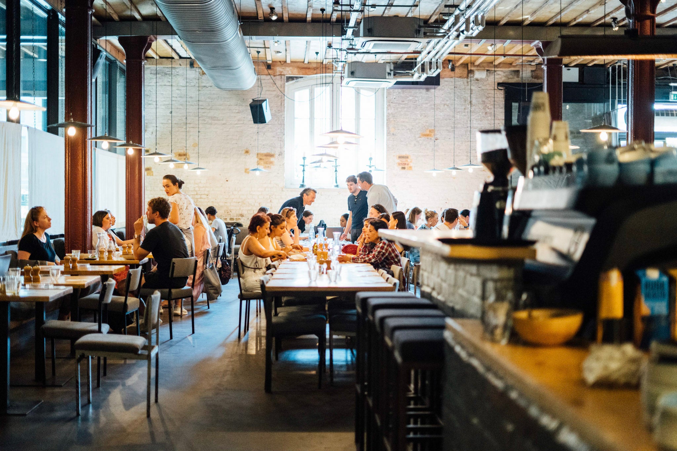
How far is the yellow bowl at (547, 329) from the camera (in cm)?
154.6
